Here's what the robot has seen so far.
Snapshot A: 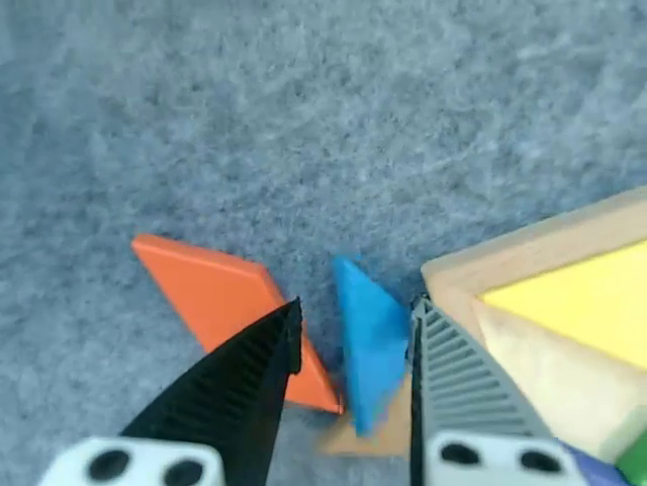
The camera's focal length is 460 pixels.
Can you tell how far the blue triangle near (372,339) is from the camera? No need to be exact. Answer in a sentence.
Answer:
Measured from the camera, the blue triangle near (372,339) is 124 mm away.
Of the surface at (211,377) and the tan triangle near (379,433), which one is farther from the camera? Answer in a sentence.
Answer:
In this photo, of the tan triangle near (379,433) and the surface at (211,377), the more distant one is the tan triangle near (379,433).
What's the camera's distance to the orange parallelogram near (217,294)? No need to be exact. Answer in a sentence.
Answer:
The camera is separated from the orange parallelogram near (217,294) by 121 mm.
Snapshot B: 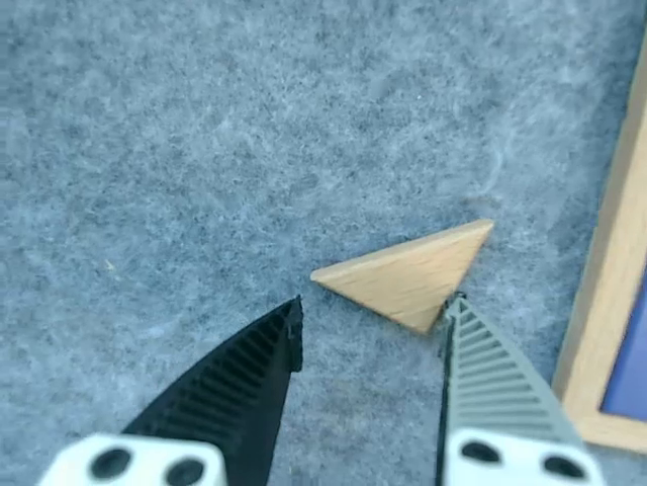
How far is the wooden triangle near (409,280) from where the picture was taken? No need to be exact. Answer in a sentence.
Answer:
Along the camera's viewing axis, the wooden triangle near (409,280) is 119 mm out.
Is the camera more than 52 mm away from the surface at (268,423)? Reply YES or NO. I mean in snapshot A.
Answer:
YES
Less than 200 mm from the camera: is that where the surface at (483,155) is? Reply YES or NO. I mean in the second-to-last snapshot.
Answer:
YES
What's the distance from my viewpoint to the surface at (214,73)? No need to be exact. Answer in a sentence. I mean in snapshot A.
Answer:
The surface at (214,73) sits 111 mm from the camera.
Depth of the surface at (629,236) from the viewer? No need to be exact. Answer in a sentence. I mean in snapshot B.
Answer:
From the lens, the surface at (629,236) is about 112 mm away.
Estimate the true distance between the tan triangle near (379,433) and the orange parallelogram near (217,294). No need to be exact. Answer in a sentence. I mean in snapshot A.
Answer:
A string stretched from the tan triangle near (379,433) to the orange parallelogram near (217,294) would measure 62 mm.
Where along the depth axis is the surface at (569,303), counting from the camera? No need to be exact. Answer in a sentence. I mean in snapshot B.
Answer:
The picture puts the surface at (569,303) at a depth of 125 mm.
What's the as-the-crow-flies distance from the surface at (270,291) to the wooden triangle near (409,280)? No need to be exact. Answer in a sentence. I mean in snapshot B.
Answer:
The real-world distance between the surface at (270,291) and the wooden triangle near (409,280) is approximately 40 mm.
